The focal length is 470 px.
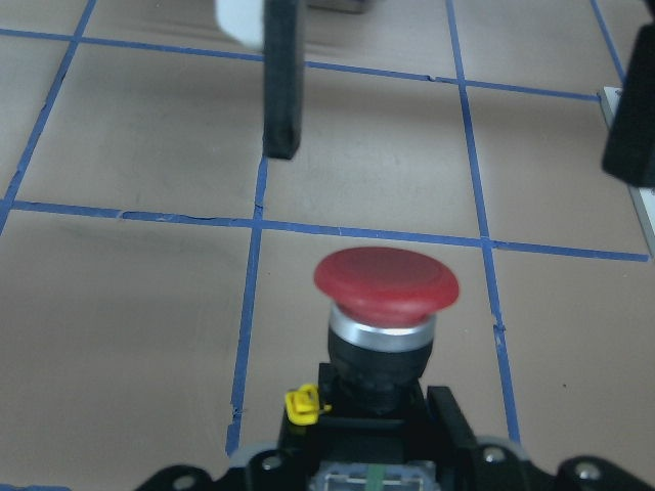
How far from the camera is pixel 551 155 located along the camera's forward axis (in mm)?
570

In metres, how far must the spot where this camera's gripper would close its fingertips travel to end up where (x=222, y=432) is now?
0.260

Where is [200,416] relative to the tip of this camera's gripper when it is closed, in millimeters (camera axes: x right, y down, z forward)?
(-118, 81, 226)

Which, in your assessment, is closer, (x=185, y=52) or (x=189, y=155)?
(x=189, y=155)

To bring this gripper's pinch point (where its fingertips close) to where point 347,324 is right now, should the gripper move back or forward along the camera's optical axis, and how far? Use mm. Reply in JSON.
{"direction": "back", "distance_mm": 41}

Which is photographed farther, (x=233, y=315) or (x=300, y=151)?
(x=300, y=151)

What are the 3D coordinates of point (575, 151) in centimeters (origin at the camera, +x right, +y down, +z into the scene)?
(29.9, -11.6, 57.8)

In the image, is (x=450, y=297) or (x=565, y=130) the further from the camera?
(x=565, y=130)

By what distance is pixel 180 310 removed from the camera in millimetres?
426

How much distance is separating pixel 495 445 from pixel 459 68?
59.8 centimetres

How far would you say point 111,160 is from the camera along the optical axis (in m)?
0.491

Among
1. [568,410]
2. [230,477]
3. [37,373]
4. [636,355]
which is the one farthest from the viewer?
[636,355]

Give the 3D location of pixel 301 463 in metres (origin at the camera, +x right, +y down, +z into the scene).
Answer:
(-0.007, 0.052, 0.115)

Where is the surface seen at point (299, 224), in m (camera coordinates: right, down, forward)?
(-0.032, -0.023, 0.483)

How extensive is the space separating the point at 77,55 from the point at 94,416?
1.361 feet

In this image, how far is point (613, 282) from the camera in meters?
0.495

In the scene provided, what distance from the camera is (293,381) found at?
40.9cm

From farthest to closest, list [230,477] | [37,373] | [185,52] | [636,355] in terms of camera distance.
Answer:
[185,52], [636,355], [37,373], [230,477]

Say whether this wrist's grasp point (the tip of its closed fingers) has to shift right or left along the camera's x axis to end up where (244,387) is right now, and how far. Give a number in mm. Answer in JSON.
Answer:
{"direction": "left", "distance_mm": 85}

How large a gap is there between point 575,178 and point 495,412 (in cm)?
30.3

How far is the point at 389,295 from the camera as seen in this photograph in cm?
11.3

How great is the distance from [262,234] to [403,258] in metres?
0.354

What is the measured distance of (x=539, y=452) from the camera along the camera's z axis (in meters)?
0.405

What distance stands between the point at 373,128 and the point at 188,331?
0.309m

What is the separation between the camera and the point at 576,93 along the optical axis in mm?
629

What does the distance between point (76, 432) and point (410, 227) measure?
35.2 cm

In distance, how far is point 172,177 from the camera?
1.611 ft
